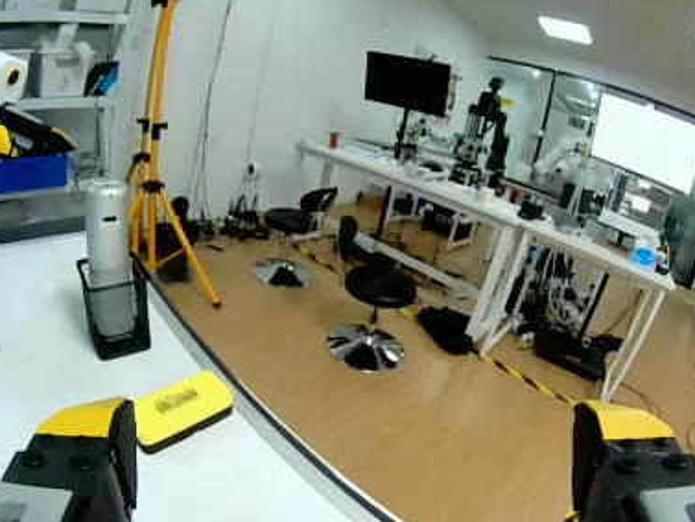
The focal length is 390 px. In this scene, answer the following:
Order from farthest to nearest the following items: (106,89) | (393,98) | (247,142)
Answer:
(247,142), (393,98), (106,89)

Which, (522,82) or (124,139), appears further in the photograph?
(522,82)

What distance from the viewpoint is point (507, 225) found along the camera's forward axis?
5.519 ft

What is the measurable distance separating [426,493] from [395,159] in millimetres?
2016

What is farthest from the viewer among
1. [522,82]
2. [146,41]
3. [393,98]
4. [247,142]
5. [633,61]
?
[522,82]

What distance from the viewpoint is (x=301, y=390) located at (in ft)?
4.920

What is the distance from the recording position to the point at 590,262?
1421mm

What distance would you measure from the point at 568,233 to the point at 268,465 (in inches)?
69.33

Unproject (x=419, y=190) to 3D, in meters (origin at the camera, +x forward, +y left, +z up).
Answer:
(1.991, -0.376, 0.365)

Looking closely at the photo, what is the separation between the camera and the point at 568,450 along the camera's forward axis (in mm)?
1312

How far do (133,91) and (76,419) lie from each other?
253.3 centimetres

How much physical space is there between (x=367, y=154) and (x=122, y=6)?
1.736m

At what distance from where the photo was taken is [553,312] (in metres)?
2.423

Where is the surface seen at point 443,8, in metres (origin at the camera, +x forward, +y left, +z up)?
(3.899, -1.161, 3.052)

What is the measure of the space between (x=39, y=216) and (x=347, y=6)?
295.6 cm

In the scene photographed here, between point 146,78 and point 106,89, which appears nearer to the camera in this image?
point 106,89

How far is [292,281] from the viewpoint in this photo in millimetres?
2308

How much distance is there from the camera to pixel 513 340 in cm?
210.6

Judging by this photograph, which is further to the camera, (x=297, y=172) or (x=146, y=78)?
(x=297, y=172)

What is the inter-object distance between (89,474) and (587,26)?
4.770 meters

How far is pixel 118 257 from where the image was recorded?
14.66 inches

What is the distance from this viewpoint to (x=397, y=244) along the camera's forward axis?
3143 mm

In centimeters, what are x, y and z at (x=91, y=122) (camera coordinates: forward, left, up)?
(187.3, 155.9, 81.0)
